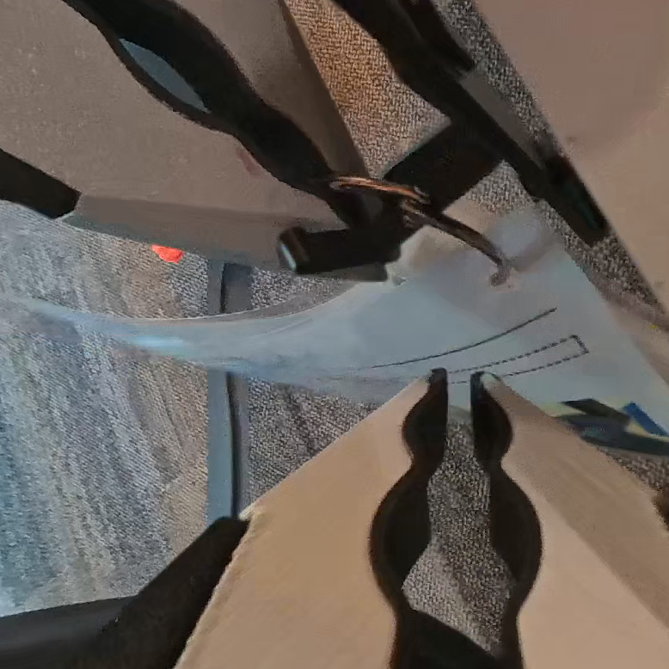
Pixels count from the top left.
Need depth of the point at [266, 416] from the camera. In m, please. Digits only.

1.150

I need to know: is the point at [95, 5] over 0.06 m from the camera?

yep

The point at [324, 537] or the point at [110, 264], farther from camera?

point at [110, 264]

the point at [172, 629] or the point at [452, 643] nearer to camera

point at [172, 629]

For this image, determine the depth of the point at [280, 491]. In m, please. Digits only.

0.101

